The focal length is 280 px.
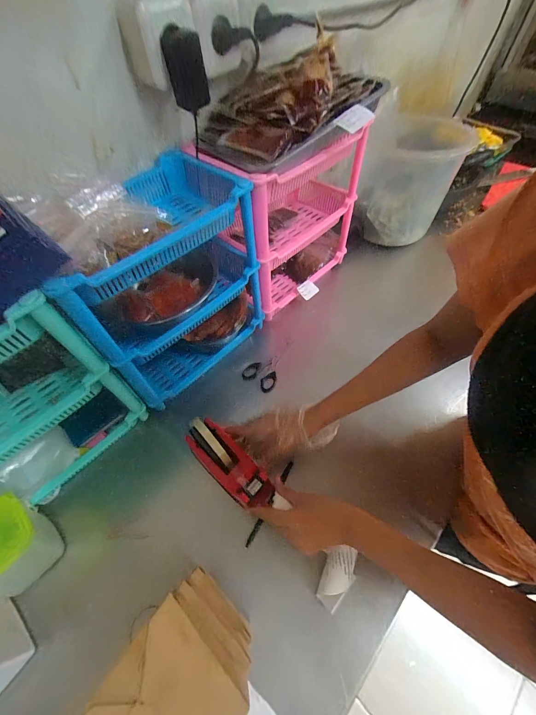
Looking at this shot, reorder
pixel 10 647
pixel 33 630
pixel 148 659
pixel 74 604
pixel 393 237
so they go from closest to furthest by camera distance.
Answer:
1. pixel 148 659
2. pixel 10 647
3. pixel 33 630
4. pixel 74 604
5. pixel 393 237

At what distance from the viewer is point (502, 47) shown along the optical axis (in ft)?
3.923

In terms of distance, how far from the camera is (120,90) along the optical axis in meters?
0.398

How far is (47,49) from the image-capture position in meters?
0.322

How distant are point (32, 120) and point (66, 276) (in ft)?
0.725

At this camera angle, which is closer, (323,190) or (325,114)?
(325,114)

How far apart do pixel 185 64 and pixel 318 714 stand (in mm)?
846

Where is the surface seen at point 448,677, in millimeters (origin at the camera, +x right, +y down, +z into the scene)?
(548, 972, 862)

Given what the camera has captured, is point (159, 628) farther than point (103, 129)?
No

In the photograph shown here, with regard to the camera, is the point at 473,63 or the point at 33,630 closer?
the point at 33,630

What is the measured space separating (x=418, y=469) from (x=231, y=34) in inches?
30.03

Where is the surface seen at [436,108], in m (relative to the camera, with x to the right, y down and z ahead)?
(0.690, -1.018, 1.164)

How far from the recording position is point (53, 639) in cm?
40.5

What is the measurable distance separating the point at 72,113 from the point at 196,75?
0.178 meters

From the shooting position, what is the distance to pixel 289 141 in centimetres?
43.1

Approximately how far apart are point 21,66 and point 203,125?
0.719ft

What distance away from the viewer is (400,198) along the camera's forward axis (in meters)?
0.803

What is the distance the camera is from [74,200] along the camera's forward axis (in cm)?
36.9

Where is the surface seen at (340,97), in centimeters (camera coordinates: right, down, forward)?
(11.9, -42.2, 46.1)

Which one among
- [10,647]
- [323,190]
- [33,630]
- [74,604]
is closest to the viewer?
[10,647]

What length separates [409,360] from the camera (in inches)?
16.92

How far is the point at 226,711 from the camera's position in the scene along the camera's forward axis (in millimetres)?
219
